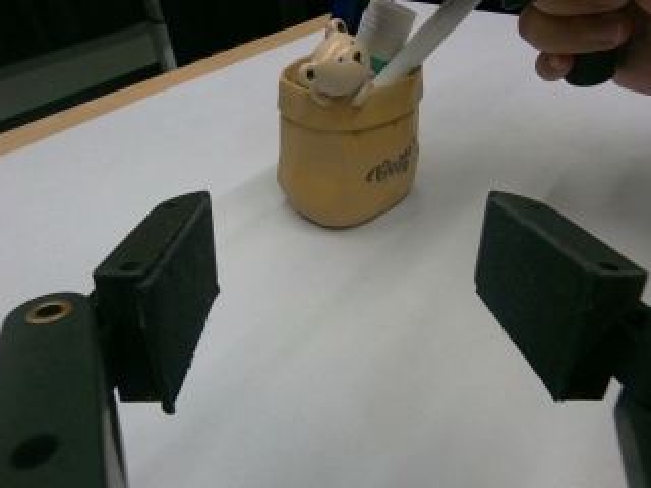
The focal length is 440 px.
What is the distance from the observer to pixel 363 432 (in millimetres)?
166

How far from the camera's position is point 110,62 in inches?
65.44

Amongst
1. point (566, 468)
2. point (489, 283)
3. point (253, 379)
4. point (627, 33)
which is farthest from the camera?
point (627, 33)

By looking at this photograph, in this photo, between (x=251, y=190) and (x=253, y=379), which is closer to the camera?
(x=253, y=379)

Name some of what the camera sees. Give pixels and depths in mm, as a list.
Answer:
- tan pen pouch (348, 153): 227 mm

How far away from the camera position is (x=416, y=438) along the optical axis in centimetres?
16.3

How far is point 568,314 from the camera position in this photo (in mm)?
80

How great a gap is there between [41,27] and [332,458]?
2139 millimetres

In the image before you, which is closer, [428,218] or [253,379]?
[253,379]

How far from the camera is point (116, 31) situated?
1.643 meters

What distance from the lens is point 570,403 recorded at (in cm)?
17.0

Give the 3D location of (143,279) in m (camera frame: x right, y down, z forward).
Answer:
(-0.030, 0.006, 0.073)

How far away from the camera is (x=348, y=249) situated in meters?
0.244

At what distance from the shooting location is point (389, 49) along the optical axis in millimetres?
233

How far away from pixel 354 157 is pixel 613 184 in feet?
0.559

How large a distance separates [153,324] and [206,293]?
28mm

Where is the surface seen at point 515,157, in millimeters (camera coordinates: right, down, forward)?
(130, -59, 305)

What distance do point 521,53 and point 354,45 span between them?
1.112ft
